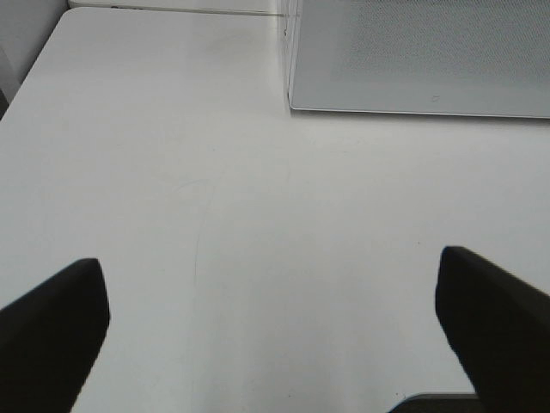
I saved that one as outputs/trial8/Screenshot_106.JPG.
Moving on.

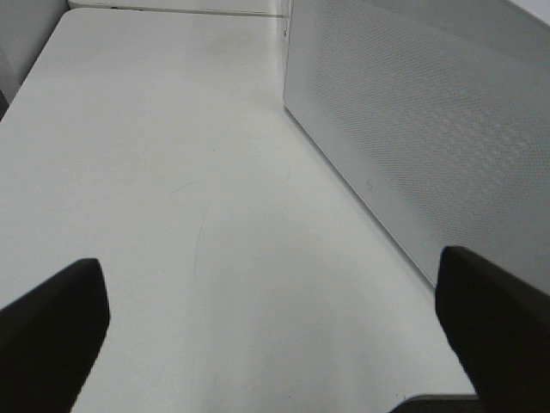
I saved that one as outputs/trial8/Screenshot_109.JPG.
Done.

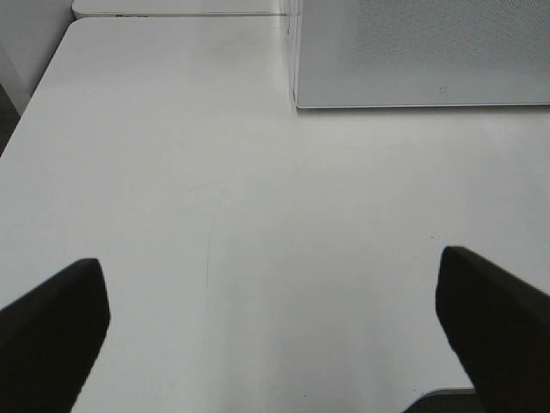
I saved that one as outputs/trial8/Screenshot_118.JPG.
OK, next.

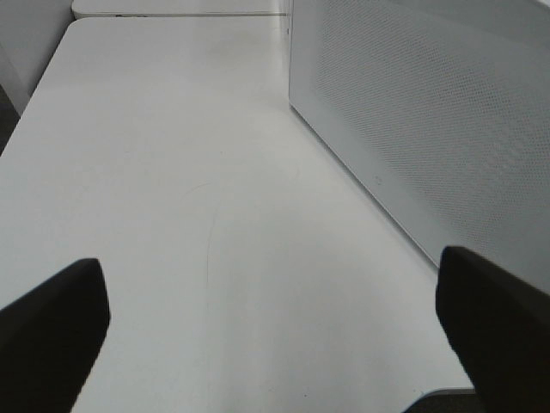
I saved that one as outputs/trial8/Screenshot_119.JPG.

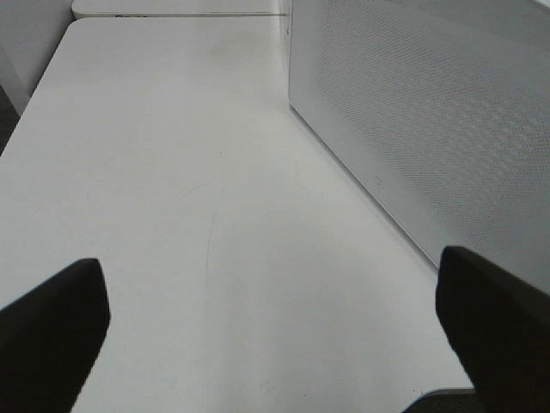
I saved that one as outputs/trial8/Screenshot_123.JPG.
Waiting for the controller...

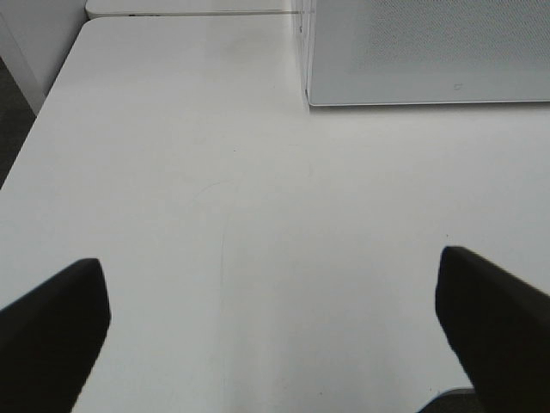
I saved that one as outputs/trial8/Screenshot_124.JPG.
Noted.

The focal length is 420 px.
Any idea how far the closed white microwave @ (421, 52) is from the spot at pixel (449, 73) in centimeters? ~4.9 cm.
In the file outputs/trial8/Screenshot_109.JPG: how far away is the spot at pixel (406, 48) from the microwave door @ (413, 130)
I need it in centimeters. ~6.4 cm.
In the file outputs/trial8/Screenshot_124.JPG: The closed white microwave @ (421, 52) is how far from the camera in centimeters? ~47.7 cm.
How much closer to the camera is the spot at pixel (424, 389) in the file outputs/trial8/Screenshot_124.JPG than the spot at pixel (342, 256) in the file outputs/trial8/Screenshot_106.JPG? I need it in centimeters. 7.7 cm.
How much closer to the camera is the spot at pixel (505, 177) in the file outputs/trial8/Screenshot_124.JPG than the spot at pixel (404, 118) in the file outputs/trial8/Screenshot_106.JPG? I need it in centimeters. 7.9 cm.
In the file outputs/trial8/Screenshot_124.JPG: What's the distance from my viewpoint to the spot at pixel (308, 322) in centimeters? ~36.6 cm.
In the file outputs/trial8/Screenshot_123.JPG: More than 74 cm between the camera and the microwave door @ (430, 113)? No.
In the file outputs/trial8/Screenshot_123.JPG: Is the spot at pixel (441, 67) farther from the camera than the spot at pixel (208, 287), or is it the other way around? The spot at pixel (208, 287).
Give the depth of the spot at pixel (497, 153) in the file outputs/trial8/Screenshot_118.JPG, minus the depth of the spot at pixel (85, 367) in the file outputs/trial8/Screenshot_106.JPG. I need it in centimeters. 38.7 cm.
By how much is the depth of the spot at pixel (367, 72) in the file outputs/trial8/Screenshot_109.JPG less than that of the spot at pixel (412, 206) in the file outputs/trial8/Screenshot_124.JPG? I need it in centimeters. 6.6 cm.
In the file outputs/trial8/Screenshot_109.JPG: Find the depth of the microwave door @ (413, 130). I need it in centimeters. ~34.6 cm.
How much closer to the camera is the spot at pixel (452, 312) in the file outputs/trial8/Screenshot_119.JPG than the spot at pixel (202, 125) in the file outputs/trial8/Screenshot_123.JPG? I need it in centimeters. 42.0 cm.
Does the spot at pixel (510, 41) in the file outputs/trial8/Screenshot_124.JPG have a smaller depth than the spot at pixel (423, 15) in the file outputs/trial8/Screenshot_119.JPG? No.
